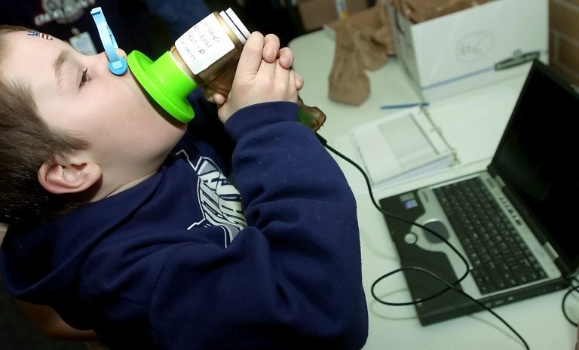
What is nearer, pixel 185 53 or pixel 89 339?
pixel 185 53

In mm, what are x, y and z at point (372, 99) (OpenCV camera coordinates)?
(243, -219, 1265)

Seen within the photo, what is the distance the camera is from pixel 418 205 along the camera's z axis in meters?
0.88

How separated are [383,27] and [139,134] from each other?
3.27 ft

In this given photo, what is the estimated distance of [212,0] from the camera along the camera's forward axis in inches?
97.6

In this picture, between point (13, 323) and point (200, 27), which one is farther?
point (13, 323)

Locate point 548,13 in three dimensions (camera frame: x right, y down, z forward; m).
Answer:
(0.66, -0.41, 1.10)

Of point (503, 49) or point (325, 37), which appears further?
point (325, 37)

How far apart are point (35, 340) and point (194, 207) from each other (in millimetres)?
1605

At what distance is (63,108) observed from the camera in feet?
1.97

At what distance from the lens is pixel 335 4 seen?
1756mm

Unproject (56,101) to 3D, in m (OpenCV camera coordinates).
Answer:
(-0.32, -0.10, 0.60)

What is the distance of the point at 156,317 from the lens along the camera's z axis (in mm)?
535

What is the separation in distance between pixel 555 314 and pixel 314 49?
4.02 feet

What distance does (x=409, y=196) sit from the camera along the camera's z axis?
0.90 metres

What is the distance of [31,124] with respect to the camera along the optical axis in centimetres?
58

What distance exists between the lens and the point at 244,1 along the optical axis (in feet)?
7.33

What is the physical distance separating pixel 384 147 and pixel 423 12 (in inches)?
15.8

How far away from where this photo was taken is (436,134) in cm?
102

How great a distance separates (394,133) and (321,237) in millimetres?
627

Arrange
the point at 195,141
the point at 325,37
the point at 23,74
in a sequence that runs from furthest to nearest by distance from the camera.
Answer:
1. the point at 325,37
2. the point at 195,141
3. the point at 23,74

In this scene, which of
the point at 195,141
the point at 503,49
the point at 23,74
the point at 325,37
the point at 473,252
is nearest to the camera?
the point at 23,74

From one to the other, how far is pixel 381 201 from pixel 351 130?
0.99 feet
